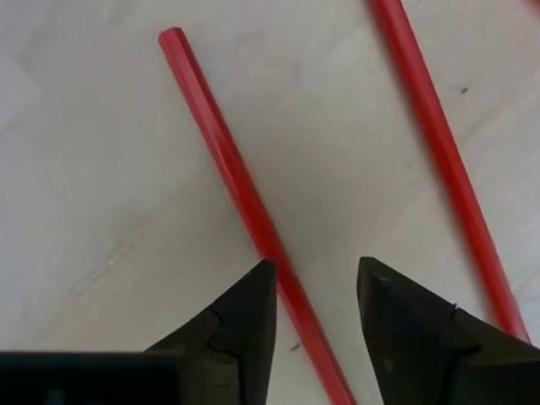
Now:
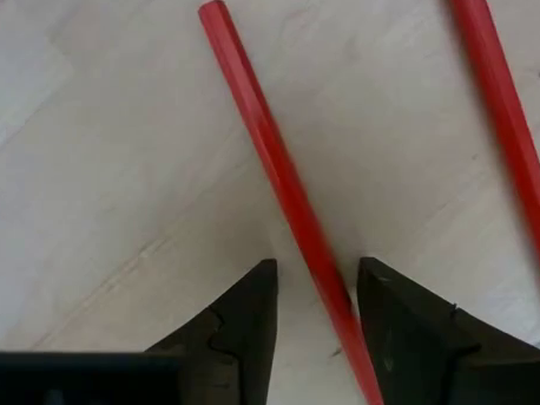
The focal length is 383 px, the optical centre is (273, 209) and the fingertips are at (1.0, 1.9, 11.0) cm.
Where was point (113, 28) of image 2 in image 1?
[78, 53]
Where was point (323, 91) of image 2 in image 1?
[275, 108]
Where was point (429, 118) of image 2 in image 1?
[369, 132]
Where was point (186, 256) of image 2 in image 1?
[151, 264]
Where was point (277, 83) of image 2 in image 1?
[232, 101]
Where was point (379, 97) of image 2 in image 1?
[324, 113]
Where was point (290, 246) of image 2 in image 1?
[249, 250]
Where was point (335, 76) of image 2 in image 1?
[284, 95]
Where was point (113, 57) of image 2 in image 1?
[79, 78]
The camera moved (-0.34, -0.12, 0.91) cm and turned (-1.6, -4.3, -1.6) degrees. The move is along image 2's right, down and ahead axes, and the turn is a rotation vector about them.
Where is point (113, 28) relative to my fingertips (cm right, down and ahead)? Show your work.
Same point in image 1: (78, 53)
Lens distortion: small
Without the rotation = (78, 53) rotated by (1.6, 4.3, 1.6) degrees = (115, 41)
Shift in y = 41 - 28 = 13 px
Pixels from centre = 41 - 209 = -168 px
Depth = (focal length * move down - pixels from centre * move ahead) / shift = (383 * (-0.12) - (-168) * 0.91) / 13 = (-45.96 - (-152.88)) / 13 = 106.92 / 13 = 8.2 cm
Right of the camera = (x - centre x) * depth / focal length = (113 - 273) * 8.2 / 383 = -3.4 cm
Down from the camera = (y - centre y) * depth / focal length = (28 - 209) * 8.2 / 383 = -3.9 cm
From the fingertips = (right, down, depth) - fingertips = (-3.4, -3.9, 8.2) - (1.0, 1.9, 11.0) = (-4.4, -5.8, -2.8) cm
Would the fingertips close on that exact spot? no
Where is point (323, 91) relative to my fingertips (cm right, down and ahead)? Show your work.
Same point in image 1: (275, 108)
Lens distortion: small
Without the rotation = (275, 108) rotated by (1.6, 4.3, 1.6) degrees = (307, 97)
Shift in x = 307 - 323 = -16 px
Pixels from centre = 307 - 273 = 34 px
Depth = (focal length * move right - pixels from centre * move ahead) / shift = (383 * (-0.34) - 34 * 0.91) / (-16) = (-130.22 - 30.94) / (-16) = -161.16 / (-16) = 10.1 cm
Right of the camera = (x - centre x) * depth / focal length = (323 - 273) * 10.1 / 383 = 1.3 cm
Down from the camera = (y - centre y) * depth / focal length = (91 - 209) * 10.1 / 383 = -3.1 cm
From the fingertips = (right, down, depth) - fingertips = (1.3, -3.1, 10.1) - (1.0, 1.9, 11.0) = (0.3, -5.0, -0.9) cm
Would the fingertips close on that exact spot? no
